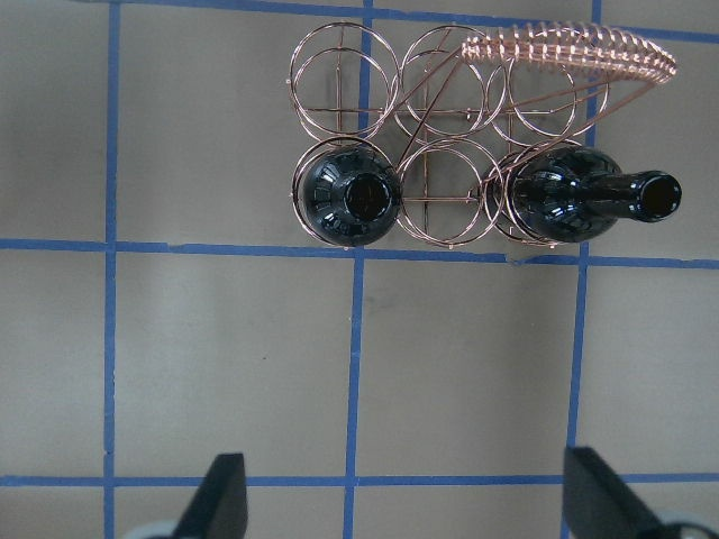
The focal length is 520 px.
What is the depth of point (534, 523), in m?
0.566
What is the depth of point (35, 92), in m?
0.493
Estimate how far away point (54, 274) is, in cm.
50.6
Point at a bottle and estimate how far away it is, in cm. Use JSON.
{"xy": [570, 193], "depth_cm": 36.0}
